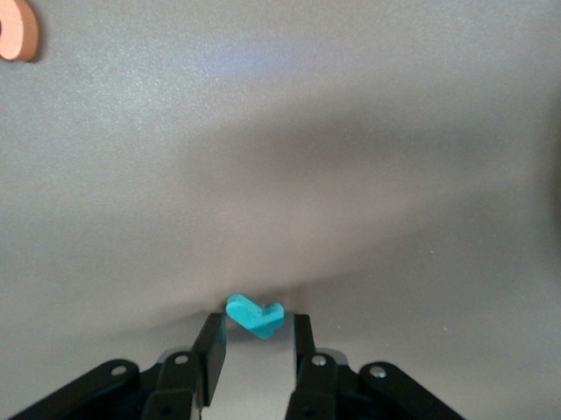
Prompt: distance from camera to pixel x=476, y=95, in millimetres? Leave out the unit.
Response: 137

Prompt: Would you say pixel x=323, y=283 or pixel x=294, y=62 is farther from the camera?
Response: pixel x=323, y=283

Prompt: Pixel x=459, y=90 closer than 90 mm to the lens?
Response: Nope

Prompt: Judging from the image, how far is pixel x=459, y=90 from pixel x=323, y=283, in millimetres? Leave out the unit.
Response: 101

